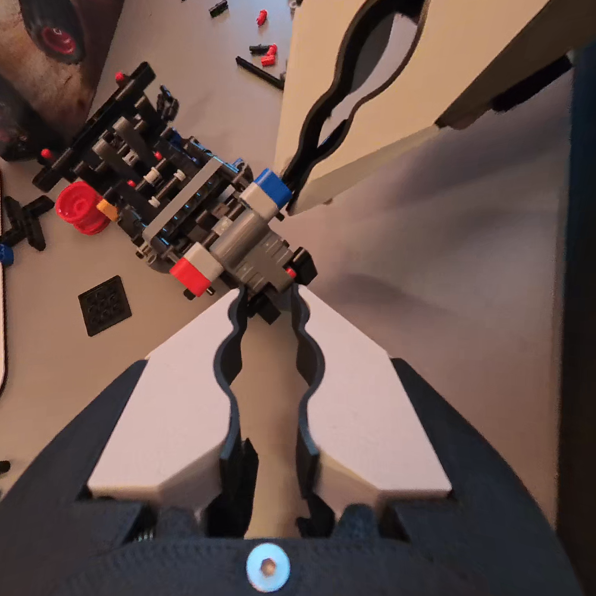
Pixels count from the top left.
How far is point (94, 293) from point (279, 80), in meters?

Going straight from point (94, 293) to point (279, 80) covers 0.20 m.

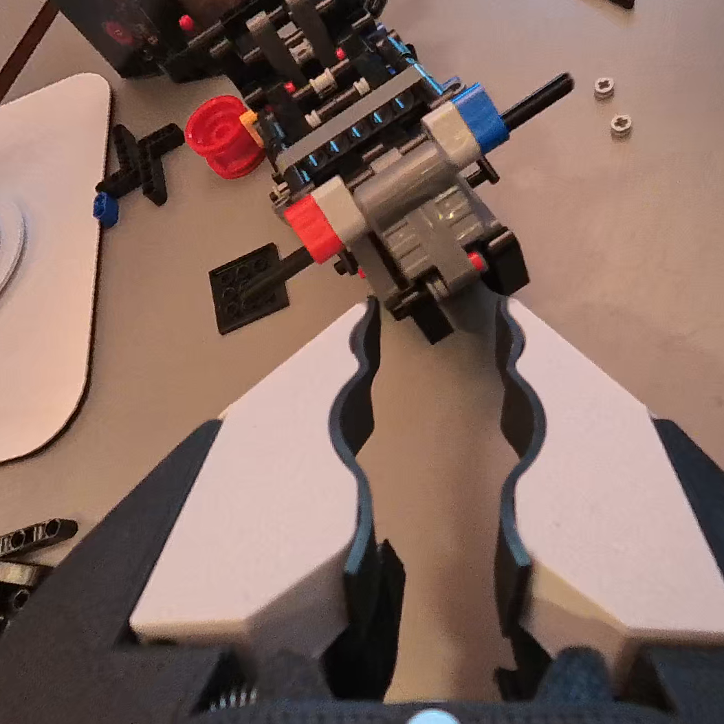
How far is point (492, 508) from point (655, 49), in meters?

Going straight from point (492, 508) to point (655, 49) covers 0.19 m.

